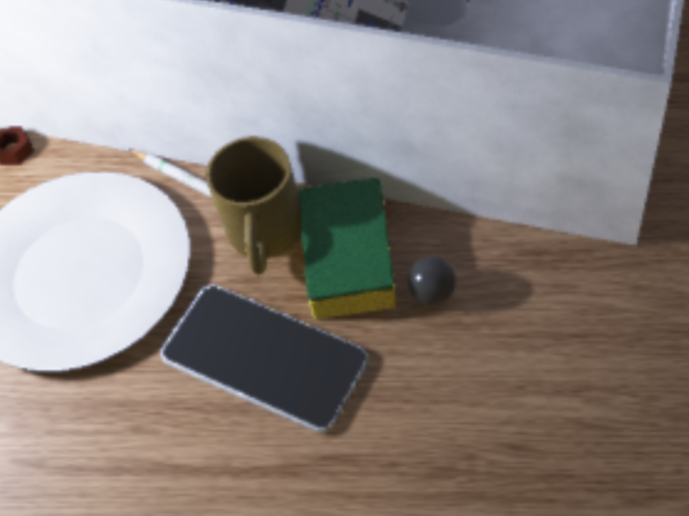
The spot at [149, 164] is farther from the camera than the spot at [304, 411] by 0.140 m.
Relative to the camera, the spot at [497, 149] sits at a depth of 0.837 m.
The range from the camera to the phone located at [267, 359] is 0.878 m.
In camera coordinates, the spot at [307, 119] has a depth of 0.880 m.
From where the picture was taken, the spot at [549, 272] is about 0.896 m away.
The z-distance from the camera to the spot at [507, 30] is 1.031 m.
